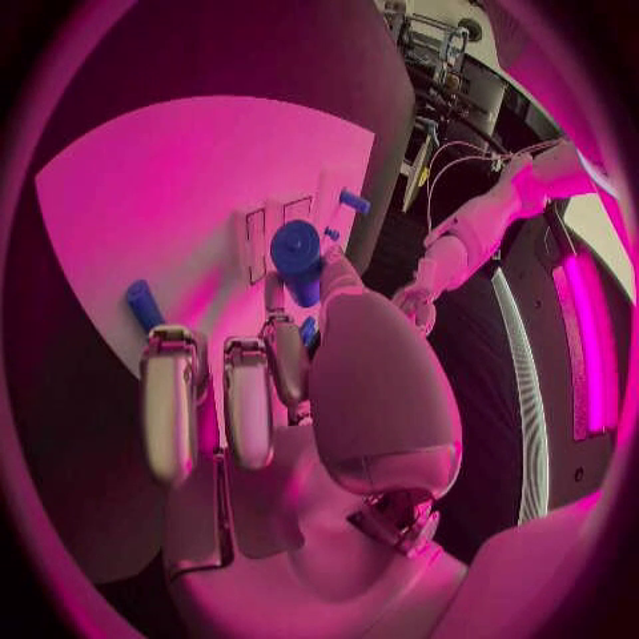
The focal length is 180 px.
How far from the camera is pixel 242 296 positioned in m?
0.171

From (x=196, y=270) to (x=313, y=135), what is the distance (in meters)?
0.148

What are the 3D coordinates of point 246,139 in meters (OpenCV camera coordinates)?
(-0.048, -0.100, 0.095)

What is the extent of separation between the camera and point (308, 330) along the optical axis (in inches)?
14.47

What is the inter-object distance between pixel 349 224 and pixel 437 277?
0.623 ft

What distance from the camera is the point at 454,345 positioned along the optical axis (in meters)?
1.088

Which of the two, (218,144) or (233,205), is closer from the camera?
(218,144)

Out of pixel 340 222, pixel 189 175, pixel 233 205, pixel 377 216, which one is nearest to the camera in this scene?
pixel 189 175

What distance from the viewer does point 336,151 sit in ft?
0.600

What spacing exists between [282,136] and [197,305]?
131 millimetres

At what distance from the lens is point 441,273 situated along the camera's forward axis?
0.944ft

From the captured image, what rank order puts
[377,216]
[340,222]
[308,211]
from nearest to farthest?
1. [308,211]
2. [340,222]
3. [377,216]

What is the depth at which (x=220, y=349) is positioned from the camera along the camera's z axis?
0.565ft

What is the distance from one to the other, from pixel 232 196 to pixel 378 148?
1.087ft

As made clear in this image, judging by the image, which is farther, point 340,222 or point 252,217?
point 340,222

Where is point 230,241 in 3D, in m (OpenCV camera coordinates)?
(-0.068, -0.049, 0.129)

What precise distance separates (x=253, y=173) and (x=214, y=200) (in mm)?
35

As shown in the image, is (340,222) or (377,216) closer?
(340,222)

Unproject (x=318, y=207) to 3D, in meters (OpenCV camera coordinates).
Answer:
(0.004, -0.112, 0.208)

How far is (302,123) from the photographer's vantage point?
0.124 meters

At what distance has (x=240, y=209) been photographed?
0.120 m

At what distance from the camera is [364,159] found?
0.254 meters
